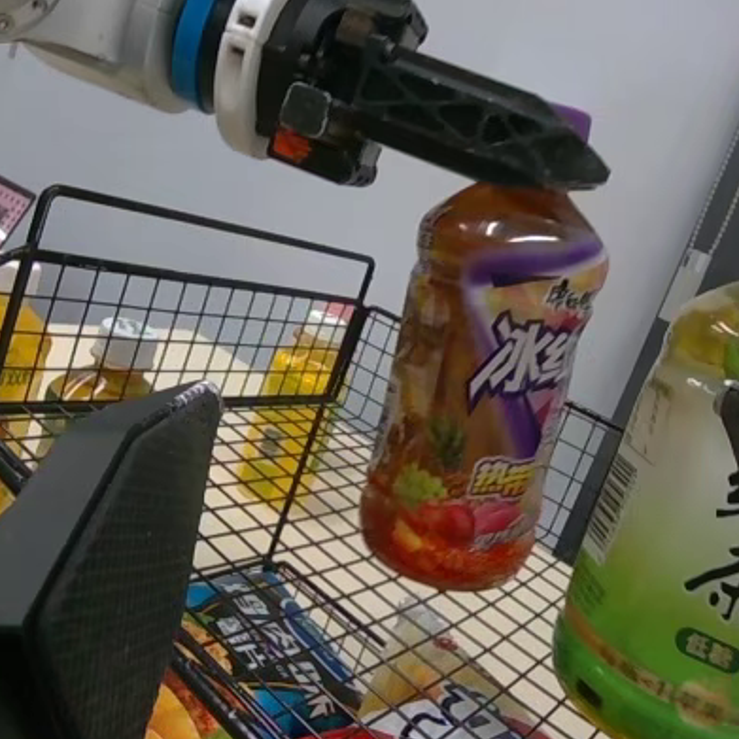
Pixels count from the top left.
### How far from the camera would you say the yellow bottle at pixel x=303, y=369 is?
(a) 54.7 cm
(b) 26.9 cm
(a)

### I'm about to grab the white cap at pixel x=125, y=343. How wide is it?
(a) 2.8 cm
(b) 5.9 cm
(a)

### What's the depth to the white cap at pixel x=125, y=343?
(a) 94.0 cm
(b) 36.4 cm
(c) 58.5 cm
(b)

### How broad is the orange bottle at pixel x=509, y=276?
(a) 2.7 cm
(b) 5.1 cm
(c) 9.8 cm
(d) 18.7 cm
(b)

